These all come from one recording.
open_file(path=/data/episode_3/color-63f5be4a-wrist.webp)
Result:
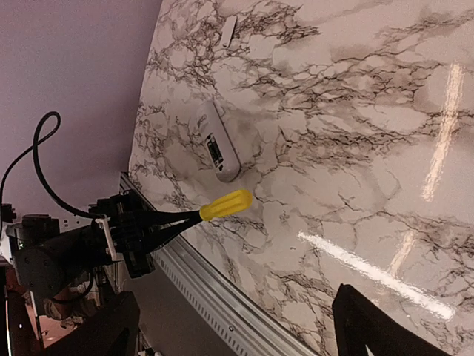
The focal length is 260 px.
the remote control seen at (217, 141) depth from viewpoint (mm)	386
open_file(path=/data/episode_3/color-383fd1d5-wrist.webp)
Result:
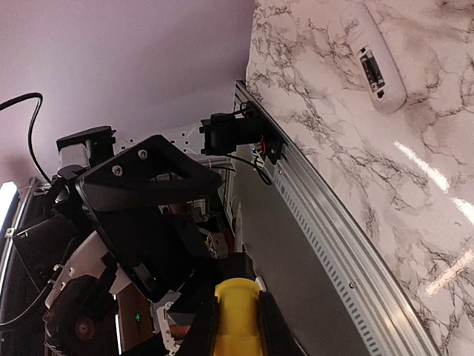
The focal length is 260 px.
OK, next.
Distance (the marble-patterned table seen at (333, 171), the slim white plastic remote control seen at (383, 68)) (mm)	180
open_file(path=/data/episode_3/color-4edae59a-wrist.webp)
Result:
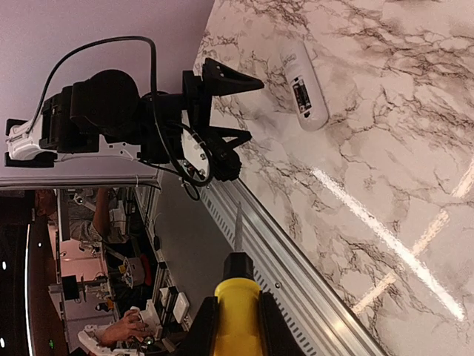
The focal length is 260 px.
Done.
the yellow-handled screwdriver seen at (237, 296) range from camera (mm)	86
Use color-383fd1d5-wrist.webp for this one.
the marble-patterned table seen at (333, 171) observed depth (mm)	367
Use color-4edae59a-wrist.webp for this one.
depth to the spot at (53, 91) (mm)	558
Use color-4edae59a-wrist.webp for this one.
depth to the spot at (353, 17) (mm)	269
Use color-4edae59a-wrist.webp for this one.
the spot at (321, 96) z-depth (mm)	322
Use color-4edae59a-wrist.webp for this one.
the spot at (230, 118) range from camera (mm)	511
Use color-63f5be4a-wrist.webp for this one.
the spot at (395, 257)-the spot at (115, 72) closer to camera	spot at (395, 257)
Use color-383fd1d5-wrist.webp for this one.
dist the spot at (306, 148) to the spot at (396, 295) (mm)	279
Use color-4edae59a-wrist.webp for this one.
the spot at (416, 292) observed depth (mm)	213
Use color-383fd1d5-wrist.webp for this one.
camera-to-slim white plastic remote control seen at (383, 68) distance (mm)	222
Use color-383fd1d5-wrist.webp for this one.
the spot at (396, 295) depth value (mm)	252
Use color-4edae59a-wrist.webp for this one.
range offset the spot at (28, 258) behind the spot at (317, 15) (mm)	3169
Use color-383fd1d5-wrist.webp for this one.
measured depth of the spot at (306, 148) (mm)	433
